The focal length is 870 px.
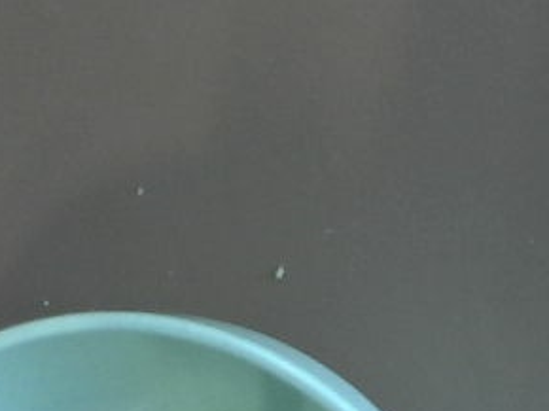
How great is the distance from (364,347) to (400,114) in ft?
0.179

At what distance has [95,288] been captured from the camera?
222 millimetres

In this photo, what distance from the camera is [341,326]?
0.205 metres

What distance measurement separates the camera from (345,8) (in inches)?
7.88

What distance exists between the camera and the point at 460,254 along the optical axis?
19.6 cm

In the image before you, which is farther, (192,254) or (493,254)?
(192,254)

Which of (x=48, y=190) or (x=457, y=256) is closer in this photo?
(x=457, y=256)

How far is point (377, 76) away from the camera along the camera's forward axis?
0.652ft

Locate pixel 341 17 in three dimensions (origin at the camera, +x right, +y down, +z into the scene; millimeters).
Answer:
(15, -43, 200)

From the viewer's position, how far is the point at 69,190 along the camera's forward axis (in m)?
0.223

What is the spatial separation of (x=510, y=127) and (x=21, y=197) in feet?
0.397

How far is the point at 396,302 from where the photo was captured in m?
0.201

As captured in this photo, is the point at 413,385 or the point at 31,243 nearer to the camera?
the point at 413,385

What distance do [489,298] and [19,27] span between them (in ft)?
0.433

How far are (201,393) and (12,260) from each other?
2.45 inches

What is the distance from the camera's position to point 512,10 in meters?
0.189

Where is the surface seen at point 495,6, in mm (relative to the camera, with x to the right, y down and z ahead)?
(49, -44, 190)

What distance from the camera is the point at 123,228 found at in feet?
0.719

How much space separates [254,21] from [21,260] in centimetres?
8.3

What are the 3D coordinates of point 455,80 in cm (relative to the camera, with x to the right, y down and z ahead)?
(4.1, -2.8, 19.4)

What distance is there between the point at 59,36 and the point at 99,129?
0.025 meters
